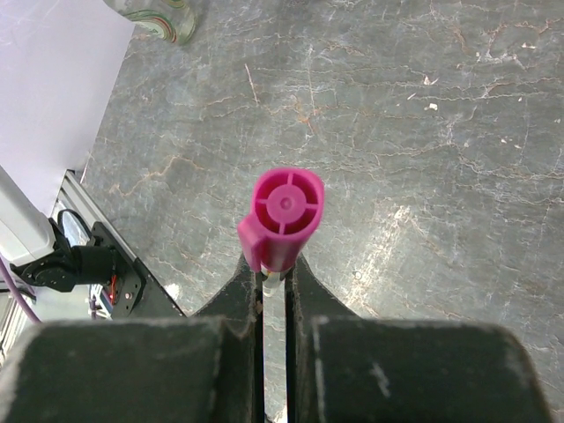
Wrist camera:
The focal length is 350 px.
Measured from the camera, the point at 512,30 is 0.268m away.
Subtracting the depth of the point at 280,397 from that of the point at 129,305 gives 0.175m.
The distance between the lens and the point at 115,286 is 0.559m.
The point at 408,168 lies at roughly 0.306m from the camera.
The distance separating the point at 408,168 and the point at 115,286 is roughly 0.486m.
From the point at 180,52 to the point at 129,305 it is 0.406m.
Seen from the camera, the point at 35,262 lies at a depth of 0.457m.
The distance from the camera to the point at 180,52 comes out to 0.546m.
